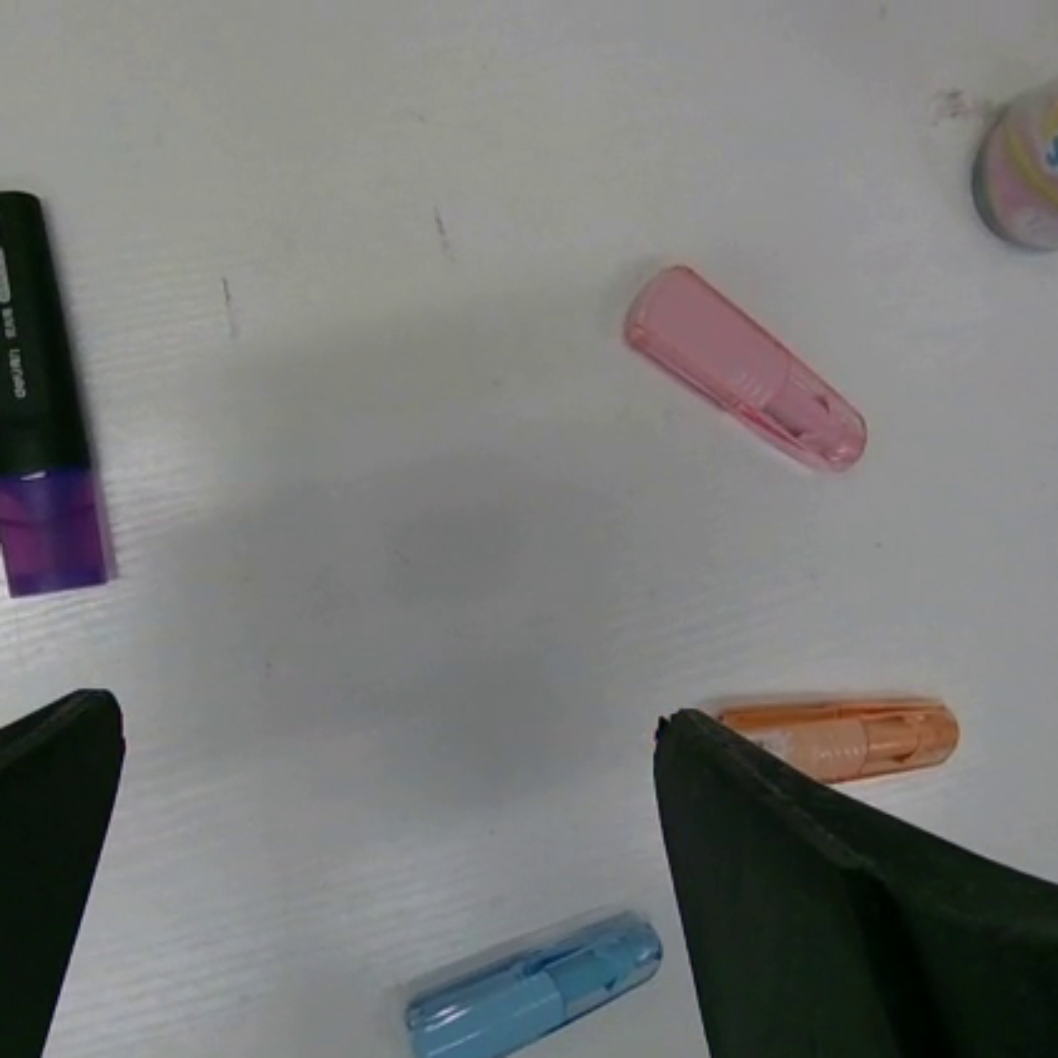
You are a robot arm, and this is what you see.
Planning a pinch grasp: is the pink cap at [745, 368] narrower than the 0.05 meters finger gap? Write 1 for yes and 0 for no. 1
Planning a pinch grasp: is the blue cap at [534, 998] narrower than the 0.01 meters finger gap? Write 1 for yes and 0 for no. 0
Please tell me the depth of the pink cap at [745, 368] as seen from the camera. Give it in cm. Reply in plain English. In camera coordinates, the pink cap at [745, 368] has a depth of 29.2 centimeters.
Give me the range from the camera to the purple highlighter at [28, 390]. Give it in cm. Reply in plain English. The purple highlighter at [28, 390] is at a depth of 25.6 centimeters.
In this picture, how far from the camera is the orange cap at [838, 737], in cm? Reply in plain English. From where the picture was taken, the orange cap at [838, 737] is about 31.1 centimeters away.
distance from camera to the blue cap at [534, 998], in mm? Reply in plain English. Relative to the camera, the blue cap at [534, 998] sits at a depth of 305 millimeters.
